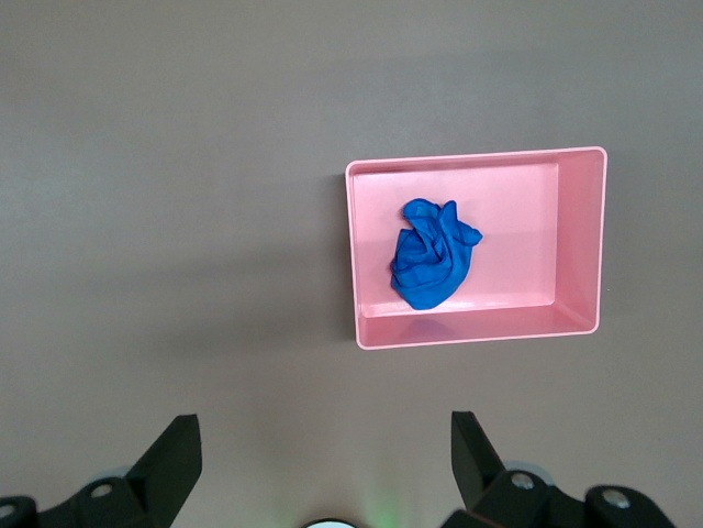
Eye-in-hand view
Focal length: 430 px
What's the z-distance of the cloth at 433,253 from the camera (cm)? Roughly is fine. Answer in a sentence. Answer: The range from the camera to the cloth at 433,253 is 60 centimetres.
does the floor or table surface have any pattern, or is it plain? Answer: plain grey, no clear pattern
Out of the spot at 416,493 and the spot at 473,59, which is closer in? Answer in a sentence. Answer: Looking at the spot at 416,493 and the spot at 473,59, what sits nearer the lens is the spot at 473,59.
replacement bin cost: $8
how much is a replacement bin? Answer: A replacement bin costs $8.
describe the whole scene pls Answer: A pink rectangular bin sits on a plain grey surface, right of center, with a bunched-up blue cloth inside it. Two black gripper fingers come in from the bottom left and bottom right. The rest of the surface is empty apart from soft shadows and some glare.
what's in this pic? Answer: A crumpled blue cloth sits in a pink rectangular bin on a grey surface, with black gripper parts at the bottom edge.
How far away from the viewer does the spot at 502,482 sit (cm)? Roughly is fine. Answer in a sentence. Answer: The camera sees the spot at 502,482 at a depth of 11 centimetres.
